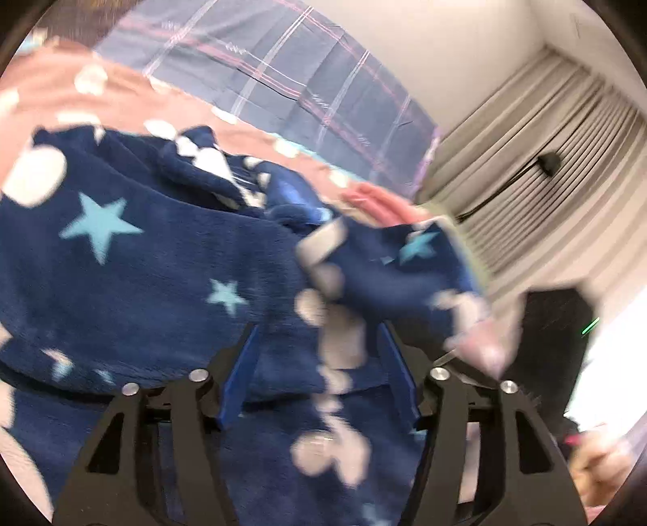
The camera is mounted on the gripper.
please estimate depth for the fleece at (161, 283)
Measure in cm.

Approx. 12.5 cm

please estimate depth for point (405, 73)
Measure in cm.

Approx. 90.7 cm

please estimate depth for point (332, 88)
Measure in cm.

Approx. 74.2 cm

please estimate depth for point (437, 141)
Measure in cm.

Approx. 113.6 cm

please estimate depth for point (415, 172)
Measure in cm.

Approx. 112.5 cm

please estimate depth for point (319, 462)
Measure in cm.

Approx. 11.0 cm

